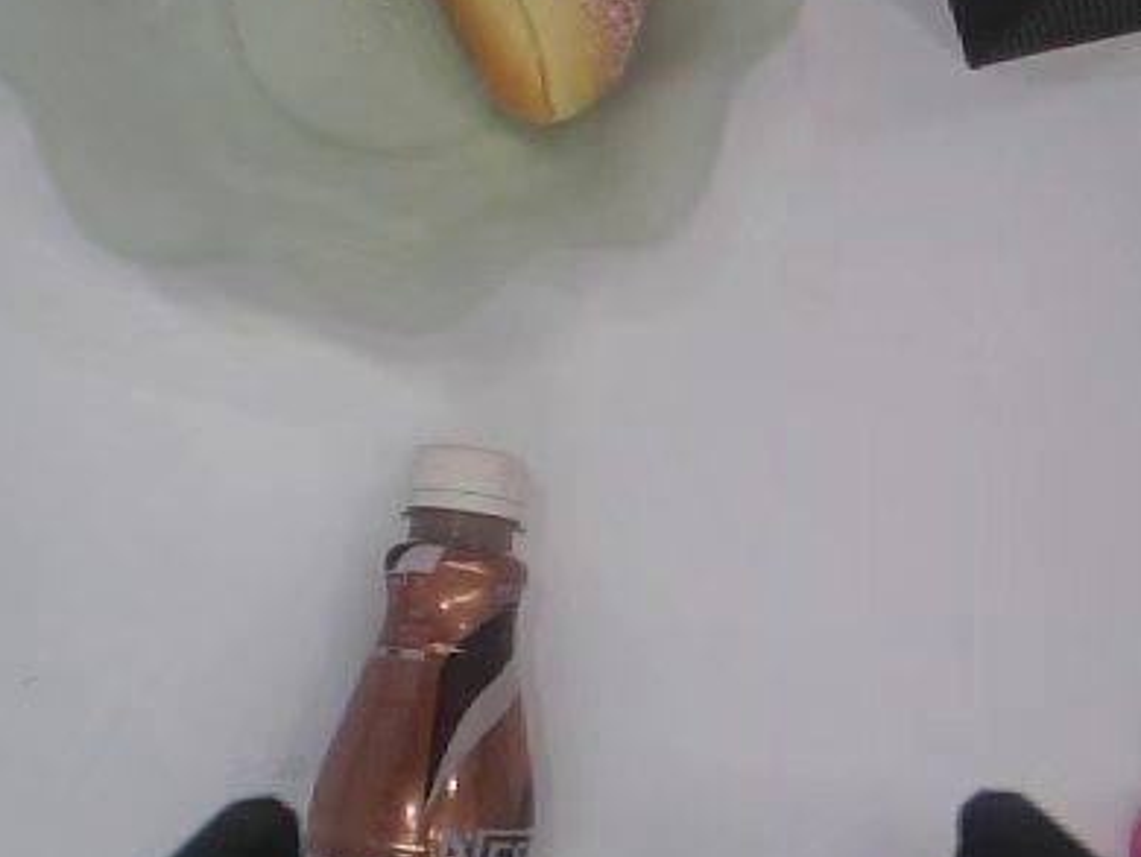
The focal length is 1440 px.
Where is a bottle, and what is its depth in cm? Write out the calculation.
Location: (419, 823)
Edge pixels: (324, 769), (530, 794)
Apparent span = sqrt((530 - 324)**2 + (794 - 769)**2) = 208 px
Actual span ~ 5.2 cm
Depth = focal length * actual span / apparent span = 1440 * 5.2 / 208 = 36.0 cm
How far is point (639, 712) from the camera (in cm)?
41.2
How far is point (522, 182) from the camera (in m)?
0.42
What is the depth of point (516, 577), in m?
0.38
